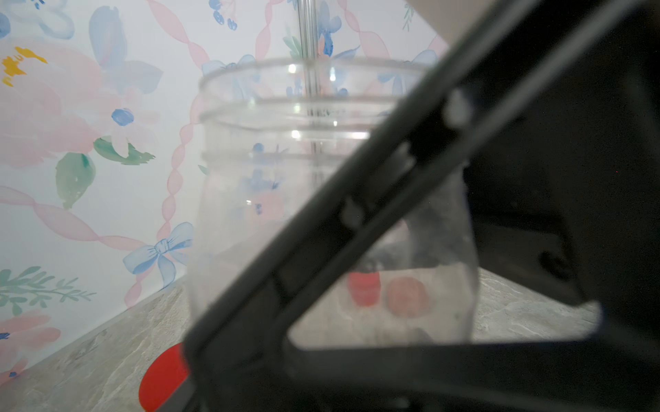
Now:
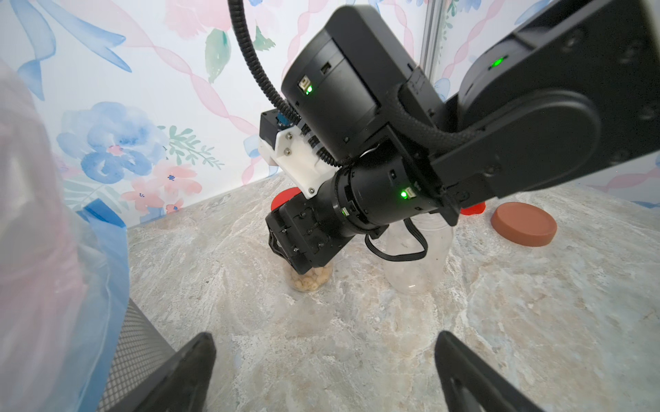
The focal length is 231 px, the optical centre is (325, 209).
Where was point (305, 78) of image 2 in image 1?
moved
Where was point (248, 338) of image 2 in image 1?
out of view
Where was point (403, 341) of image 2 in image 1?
out of view
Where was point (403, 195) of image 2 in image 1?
moved
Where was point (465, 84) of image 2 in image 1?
moved
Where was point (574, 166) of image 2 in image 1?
moved
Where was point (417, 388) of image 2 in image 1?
out of view
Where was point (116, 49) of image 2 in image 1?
out of view
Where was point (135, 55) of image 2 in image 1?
out of view
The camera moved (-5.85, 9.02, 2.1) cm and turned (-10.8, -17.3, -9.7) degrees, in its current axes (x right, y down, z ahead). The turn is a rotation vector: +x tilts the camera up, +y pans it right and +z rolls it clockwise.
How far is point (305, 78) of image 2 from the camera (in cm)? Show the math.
In image 1: it moved, so can't triangulate
Depth ~ 12.4 cm
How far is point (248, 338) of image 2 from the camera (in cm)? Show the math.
In image 1: out of view, so can't triangulate
Depth ~ 29.0 cm
